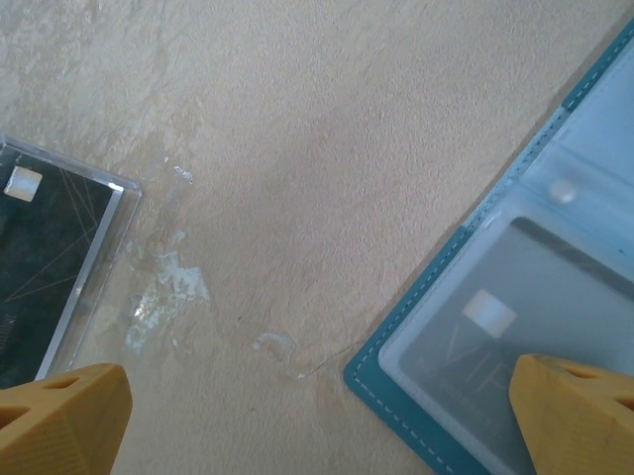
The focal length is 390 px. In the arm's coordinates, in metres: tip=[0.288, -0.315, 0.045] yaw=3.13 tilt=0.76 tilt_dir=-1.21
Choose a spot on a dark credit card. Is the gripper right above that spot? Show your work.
Dark credit card: pixel (495, 328)
Going straight down, the gripper lands at: (343, 367)
Offset right in the image ~ 0.044 m
Offset up in the image ~ 0.012 m
Image right, in the arm's axes = (cos(yaw), sin(yaw)) = (cos(3.13), sin(3.13)) = (-1.000, 0.012)
Image up, in the arm's axes = (-sin(yaw), cos(yaw)) = (-0.012, -1.000)
Move = offset right * image right + offset up * image up = 0.044 * (-1.000, 0.012) + 0.012 * (-0.012, -1.000) = (-0.044, -0.011) m
Target = tip + move = (0.288, -0.315) + (-0.044, -0.011) = (0.244, -0.326) m
Length of the move = sqrt((-0.044)**2 + (-0.011)**2) = 0.045 m
Lined up (within 0.02 m)? 0.045 >= 0.02, so no
